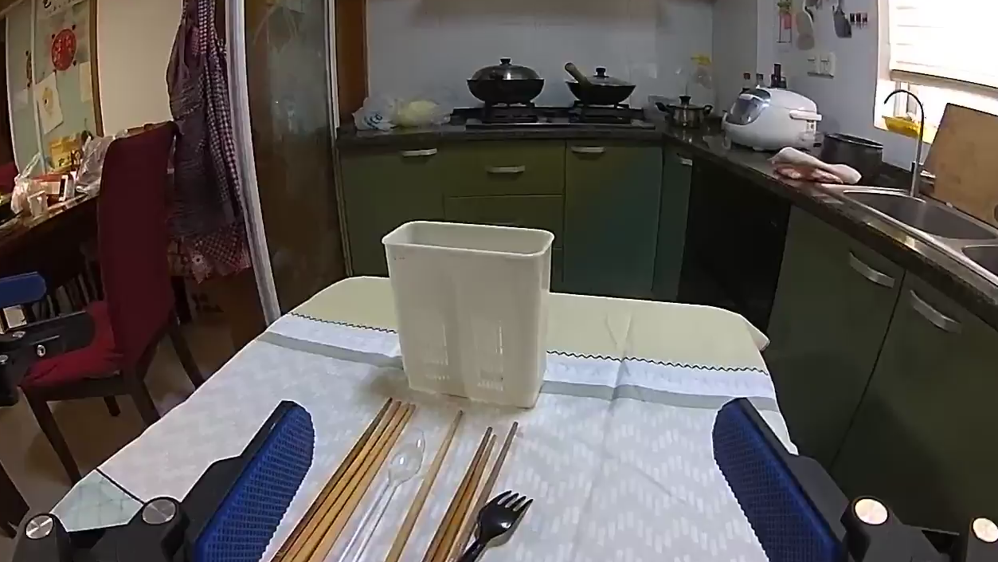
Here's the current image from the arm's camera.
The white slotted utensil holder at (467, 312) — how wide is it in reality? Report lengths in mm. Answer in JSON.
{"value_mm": 138}
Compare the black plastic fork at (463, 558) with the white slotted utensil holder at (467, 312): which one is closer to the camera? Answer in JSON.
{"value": "black plastic fork"}
